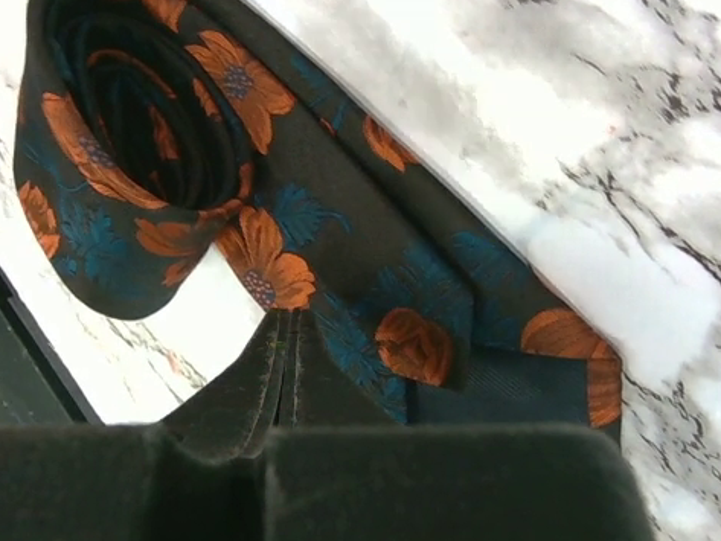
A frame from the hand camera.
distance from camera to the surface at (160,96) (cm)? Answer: Roughly 17.0 cm.
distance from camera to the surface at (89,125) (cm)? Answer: Roughly 15.0 cm.
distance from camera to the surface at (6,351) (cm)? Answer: Roughly 35.4 cm.
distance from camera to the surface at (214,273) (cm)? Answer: Roughly 21.2 cm.
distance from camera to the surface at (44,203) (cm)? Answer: Roughly 16.4 cm.
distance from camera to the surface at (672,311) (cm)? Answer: Roughly 13.0 cm.
